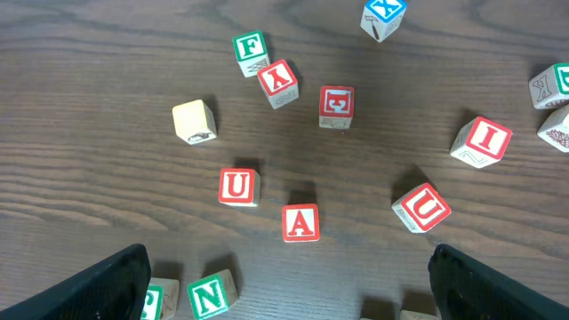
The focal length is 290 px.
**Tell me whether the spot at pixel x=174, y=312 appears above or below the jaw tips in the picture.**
Below

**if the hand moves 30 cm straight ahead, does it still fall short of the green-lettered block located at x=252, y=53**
No

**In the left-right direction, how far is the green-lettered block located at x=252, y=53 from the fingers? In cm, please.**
Left by 3.3 cm

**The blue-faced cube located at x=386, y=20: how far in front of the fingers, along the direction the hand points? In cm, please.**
23.7 cm

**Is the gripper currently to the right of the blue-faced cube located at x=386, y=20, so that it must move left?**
No

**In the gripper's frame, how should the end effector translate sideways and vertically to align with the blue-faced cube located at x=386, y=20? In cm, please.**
Right by 9.6 cm; up by 7.2 cm

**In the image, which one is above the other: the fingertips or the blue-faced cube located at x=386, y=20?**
The blue-faced cube located at x=386, y=20

